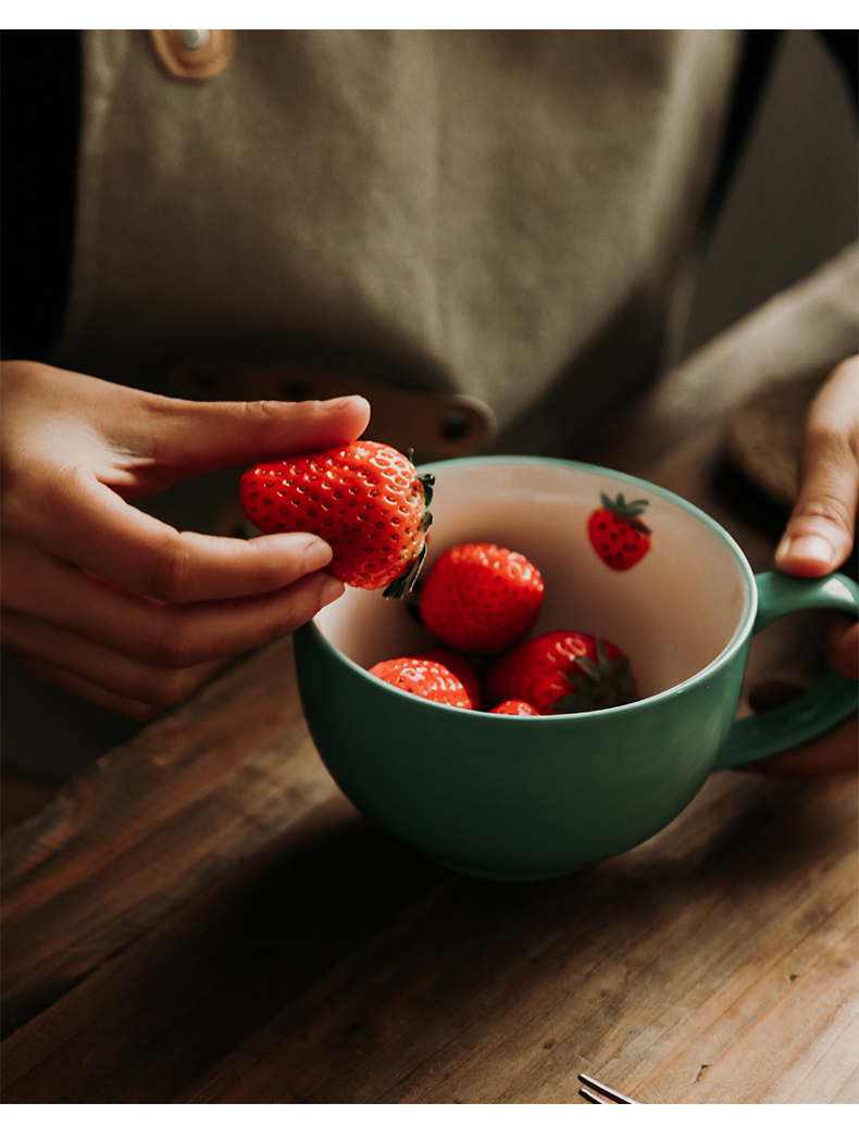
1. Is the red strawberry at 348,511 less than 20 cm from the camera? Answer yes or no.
no
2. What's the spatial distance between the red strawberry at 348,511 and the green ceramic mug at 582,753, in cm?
8.5 cm
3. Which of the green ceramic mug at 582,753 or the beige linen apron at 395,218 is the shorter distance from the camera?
the green ceramic mug
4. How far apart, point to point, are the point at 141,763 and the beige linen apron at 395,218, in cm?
23.5 cm
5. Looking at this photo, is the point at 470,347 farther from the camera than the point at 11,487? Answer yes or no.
yes
